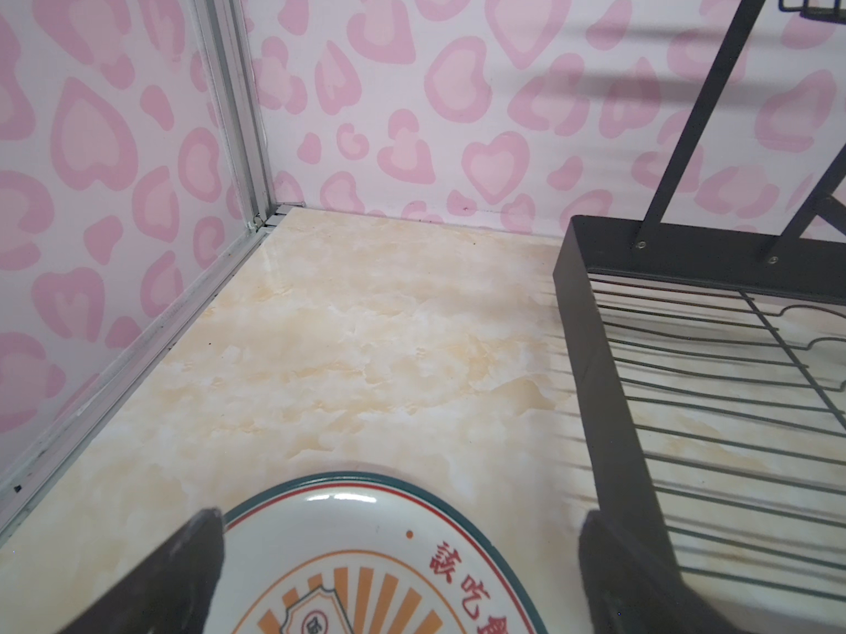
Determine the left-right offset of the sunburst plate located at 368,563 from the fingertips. Left 14 millimeters.
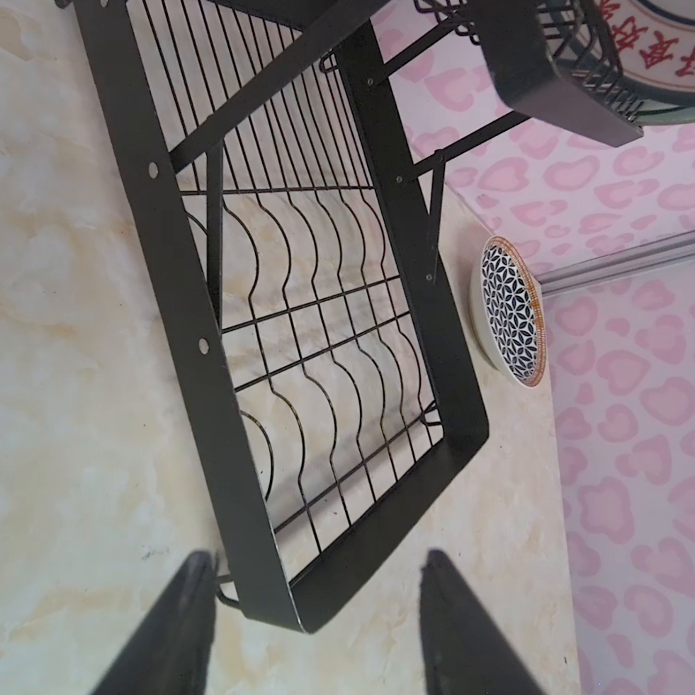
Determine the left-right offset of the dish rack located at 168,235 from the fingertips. Left 82 millimeters.
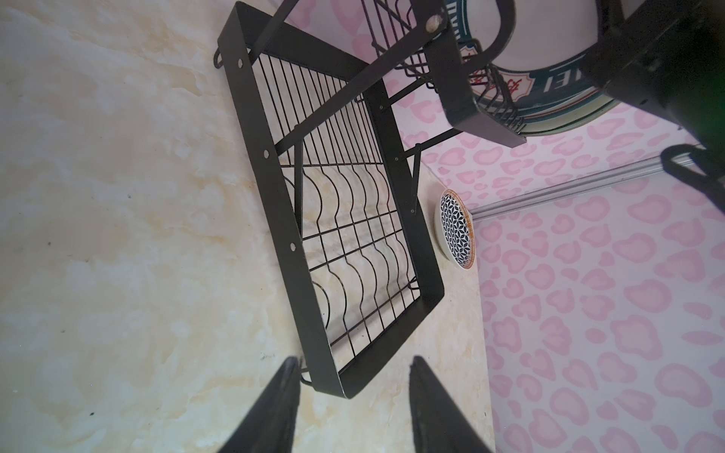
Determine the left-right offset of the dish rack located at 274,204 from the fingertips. Left 85 millimeters.
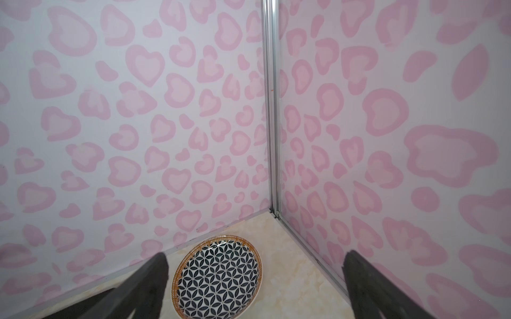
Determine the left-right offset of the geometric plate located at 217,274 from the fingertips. Left 88 millimeters.
